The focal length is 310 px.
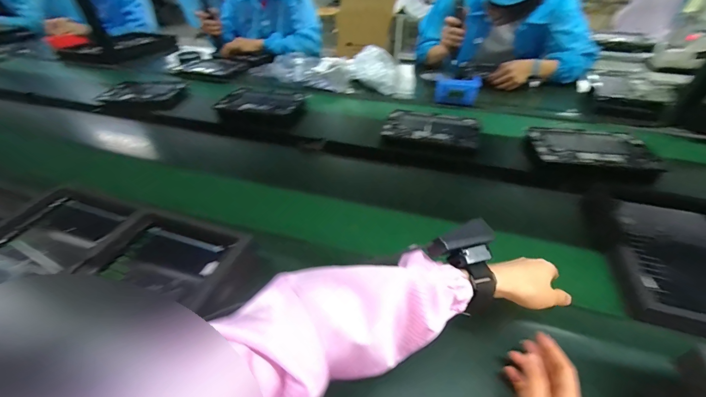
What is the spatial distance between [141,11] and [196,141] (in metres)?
1.69

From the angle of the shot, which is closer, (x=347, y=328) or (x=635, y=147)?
(x=347, y=328)

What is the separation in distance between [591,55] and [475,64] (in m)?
0.39

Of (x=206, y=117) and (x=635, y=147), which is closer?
(x=635, y=147)

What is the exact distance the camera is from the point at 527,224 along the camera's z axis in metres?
0.73

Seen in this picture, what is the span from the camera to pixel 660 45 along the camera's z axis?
1.32m

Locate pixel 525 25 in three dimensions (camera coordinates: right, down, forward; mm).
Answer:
(627, -630, 1115)

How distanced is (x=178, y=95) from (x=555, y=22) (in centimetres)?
137.8

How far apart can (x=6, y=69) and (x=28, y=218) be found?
145.3cm

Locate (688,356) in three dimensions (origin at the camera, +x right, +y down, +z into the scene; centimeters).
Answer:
(34.0, 16.1, 31.2)

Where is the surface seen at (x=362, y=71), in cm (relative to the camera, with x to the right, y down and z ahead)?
(3.2, -44.6, 108.0)

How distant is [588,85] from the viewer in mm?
1072

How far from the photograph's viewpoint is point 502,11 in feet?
3.15

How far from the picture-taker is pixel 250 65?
4.270 ft

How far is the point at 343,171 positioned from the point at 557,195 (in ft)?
1.76

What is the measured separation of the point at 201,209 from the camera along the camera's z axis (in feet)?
2.89

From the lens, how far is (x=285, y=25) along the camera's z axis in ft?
4.85

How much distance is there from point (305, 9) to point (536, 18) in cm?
96.0

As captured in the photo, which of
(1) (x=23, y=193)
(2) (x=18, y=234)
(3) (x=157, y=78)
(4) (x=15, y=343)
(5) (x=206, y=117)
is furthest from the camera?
(3) (x=157, y=78)

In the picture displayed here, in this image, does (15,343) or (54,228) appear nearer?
(15,343)

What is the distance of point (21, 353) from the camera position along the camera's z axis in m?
0.42

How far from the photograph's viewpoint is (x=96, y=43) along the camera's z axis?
1479 mm

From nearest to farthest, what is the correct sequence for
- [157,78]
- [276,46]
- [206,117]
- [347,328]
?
1. [347,328]
2. [206,117]
3. [157,78]
4. [276,46]
